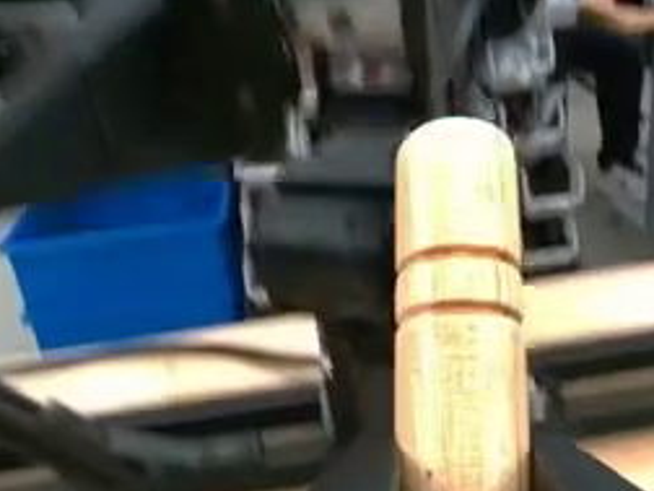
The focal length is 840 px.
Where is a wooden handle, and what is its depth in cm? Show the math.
Location: (463, 398)
Edge pixels: (398, 450), (528, 450)
Apparent size = 528 - 398 = 130 px
True size ≈ 1.5 cm
Depth = focal length × true size / apparent size = 840 × 1.5 / 130 = 9.7 cm
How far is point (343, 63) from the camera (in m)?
0.203
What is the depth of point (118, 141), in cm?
17.6
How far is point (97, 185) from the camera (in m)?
0.174
